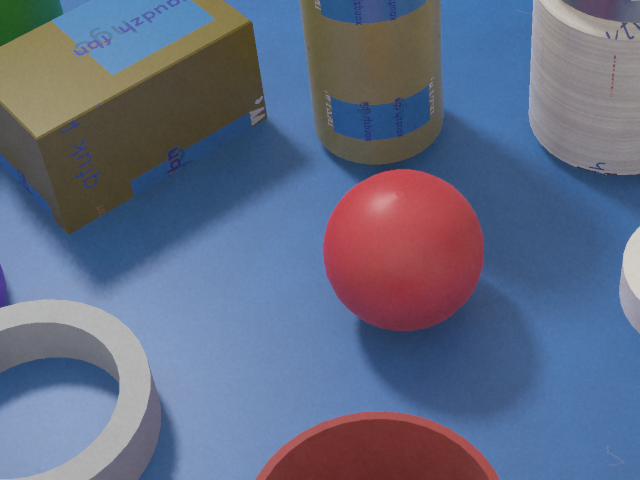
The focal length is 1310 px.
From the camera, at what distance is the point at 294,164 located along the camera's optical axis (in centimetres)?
63.2

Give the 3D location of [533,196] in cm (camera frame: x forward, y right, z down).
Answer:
(60.4, 9.8, -2.0)

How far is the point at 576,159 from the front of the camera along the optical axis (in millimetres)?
602

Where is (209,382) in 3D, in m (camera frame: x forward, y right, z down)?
(0.548, -0.046, 0.059)

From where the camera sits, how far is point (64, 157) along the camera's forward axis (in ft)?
1.913

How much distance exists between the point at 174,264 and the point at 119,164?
5.5 centimetres

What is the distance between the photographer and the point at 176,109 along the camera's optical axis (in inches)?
24.05

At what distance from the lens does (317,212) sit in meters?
0.609

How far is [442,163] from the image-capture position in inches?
24.55

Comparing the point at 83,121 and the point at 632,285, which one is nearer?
the point at 632,285

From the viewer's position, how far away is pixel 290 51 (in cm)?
69.0

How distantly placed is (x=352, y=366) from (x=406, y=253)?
6.3 centimetres

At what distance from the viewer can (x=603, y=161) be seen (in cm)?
59.6

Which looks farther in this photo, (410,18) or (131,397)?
(410,18)

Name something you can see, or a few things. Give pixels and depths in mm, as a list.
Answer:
- ball (403, 250): 510 mm

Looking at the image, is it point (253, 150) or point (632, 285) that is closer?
point (632, 285)

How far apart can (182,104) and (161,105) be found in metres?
0.012

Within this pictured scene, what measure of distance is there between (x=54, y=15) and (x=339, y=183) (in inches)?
7.17
